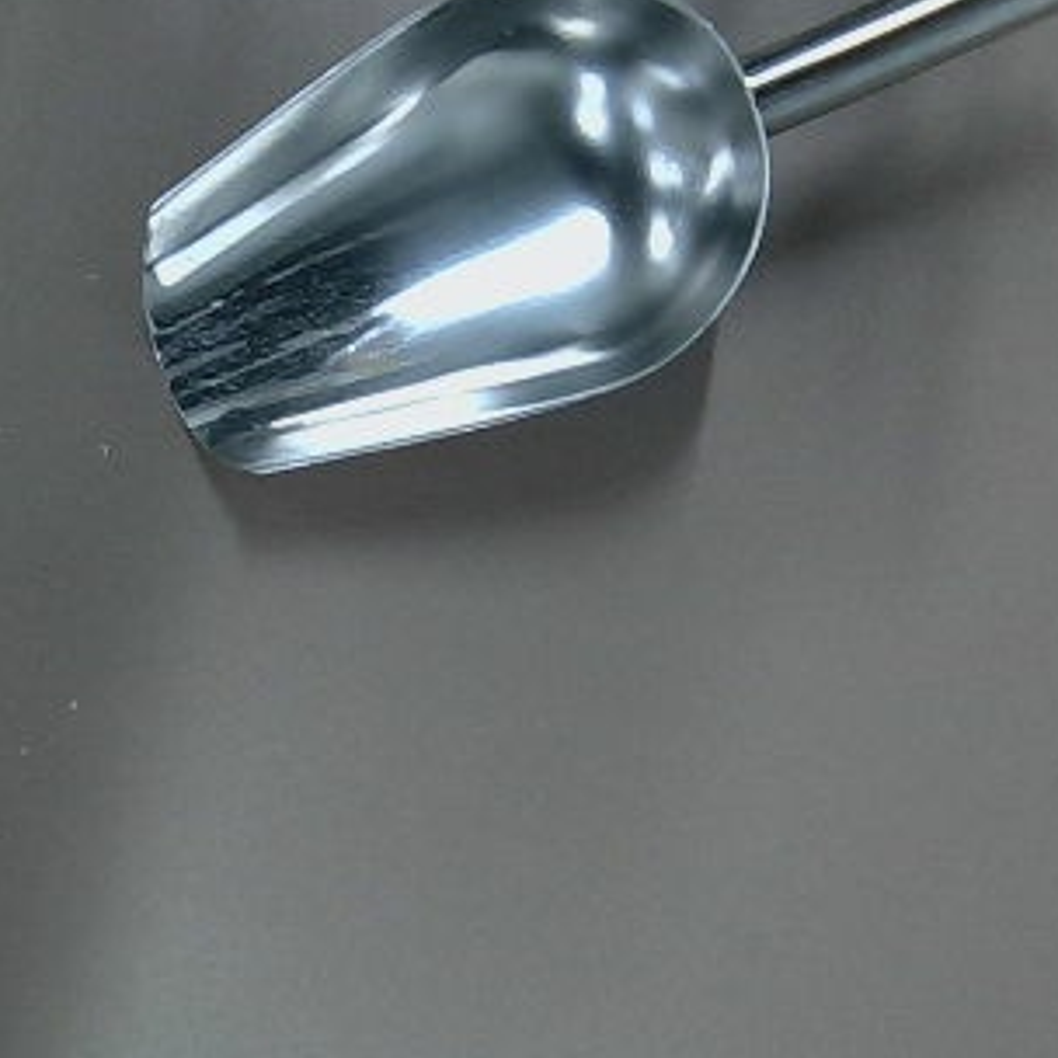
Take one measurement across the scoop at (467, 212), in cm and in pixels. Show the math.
Real size ≈ 20.0 cm
Endpoints: (147, 319), (992, 38)
Size in the image = sqrt((992 - 147)^2 + (319 - 38)^2) = 890 px
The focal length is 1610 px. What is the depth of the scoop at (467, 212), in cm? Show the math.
Depth = focal length * real size / size in the image = 1610 * 20.0 / 890 = 36.2 cm
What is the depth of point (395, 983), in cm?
38.6
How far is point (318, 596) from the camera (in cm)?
39.2
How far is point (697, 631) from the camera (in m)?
0.391
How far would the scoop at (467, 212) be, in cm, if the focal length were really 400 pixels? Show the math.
Depth = focal length * real size / size in the image = 400 * 20.0 / 890 = 9.0 cm
